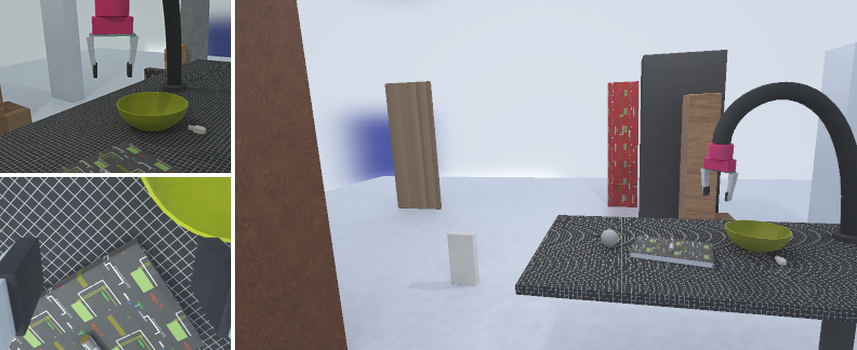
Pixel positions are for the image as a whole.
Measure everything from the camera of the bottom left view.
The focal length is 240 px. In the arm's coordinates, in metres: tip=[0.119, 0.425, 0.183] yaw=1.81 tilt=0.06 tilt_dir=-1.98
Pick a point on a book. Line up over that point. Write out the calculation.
Book: at (111, 308)
Spot straight below the gripper: (116, 194)
Offset right in the image ≈ -0.003 m
Offset up in the image ≈ -0.130 m
Image right, in the arm's axes = (cos(yaw), sin(yaw)) = (cos(1.81), sin(1.81)) = (-0.237, 0.972)
Image up, in the arm's axes = (-sin(yaw), cos(yaw)) = (-0.972, -0.237)
Move = offset right × image right + offset up × image up = -0.003 × (-0.237, 0.972) + (-0.130) × (-0.972, -0.237) = (0.127, 0.028) m
New position = tip + move = (0.119, 0.425) + (0.127, 0.028) = (0.246, 0.453) m
Distance to move = √(0.127² + 0.028²) = 0.130 m
Lined up to begin with (within 0.02 m)? 0.130 ≥ 0.02, so no
